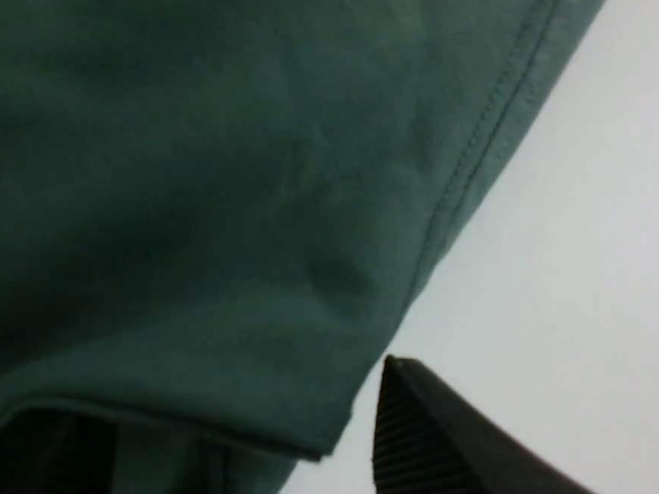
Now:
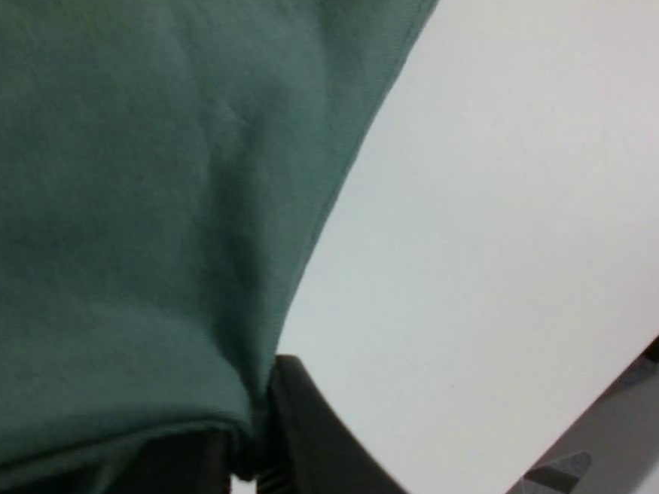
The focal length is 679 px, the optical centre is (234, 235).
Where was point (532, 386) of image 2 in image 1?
out of view
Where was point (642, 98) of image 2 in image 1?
out of view
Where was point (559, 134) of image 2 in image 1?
out of view
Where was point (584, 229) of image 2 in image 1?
out of view
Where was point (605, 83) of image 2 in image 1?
out of view
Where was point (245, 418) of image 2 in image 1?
on the gripper
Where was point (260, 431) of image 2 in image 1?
on the gripper
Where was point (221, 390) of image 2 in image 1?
on the gripper
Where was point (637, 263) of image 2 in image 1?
out of view
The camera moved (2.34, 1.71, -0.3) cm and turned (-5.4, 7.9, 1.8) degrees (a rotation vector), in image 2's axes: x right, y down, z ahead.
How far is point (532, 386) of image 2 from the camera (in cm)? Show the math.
Match in image 1: out of view, so can't triangulate
Depth by eye ~ 19.9 cm
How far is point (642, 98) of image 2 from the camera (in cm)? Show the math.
Match in image 1: out of view, so can't triangulate
Depth by eye ~ 19.8 cm
